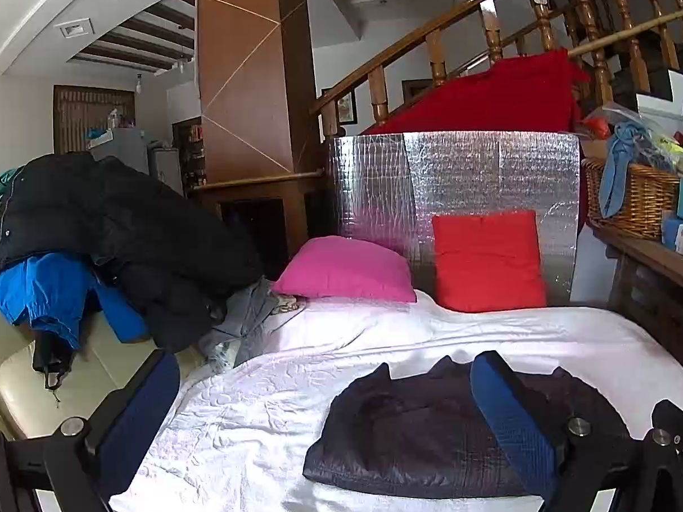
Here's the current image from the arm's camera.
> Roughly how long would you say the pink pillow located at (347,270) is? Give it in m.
0.339 m
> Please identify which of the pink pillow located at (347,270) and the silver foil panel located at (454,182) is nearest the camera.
The pink pillow
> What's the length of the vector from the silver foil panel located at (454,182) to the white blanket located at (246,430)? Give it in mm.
1046 mm
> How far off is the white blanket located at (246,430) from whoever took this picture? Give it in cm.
52.5 cm
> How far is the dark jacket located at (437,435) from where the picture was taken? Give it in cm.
42.6 cm
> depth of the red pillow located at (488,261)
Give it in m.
1.060 m
